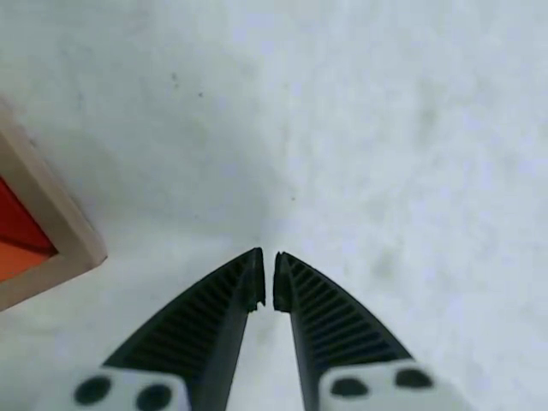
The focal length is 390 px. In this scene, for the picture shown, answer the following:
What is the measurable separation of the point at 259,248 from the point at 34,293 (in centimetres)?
8.2

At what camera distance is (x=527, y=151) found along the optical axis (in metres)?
0.12

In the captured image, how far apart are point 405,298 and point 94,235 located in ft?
0.36

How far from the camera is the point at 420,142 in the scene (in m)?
0.12

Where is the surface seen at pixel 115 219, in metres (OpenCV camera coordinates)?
(-0.057, 0.005, 0.132)

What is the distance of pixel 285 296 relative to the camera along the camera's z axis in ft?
0.37

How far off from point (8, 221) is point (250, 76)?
89mm

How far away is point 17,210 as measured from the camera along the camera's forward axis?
12.2cm

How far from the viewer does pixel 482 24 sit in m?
0.10

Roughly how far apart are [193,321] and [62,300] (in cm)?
7.7

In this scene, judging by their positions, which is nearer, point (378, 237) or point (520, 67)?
point (520, 67)

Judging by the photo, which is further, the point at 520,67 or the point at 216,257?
the point at 216,257

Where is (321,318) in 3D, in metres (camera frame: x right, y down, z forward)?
(0.010, 0.029, 0.098)

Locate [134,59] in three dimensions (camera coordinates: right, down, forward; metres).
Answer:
(-0.043, -0.042, 0.113)

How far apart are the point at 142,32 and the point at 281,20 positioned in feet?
0.13

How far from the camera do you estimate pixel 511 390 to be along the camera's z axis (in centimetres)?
15.0

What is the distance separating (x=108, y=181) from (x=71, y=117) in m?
0.02

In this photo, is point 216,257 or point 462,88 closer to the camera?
point 462,88

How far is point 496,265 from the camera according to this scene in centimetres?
13.1

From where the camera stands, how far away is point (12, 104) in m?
0.12

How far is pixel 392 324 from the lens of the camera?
0.14m
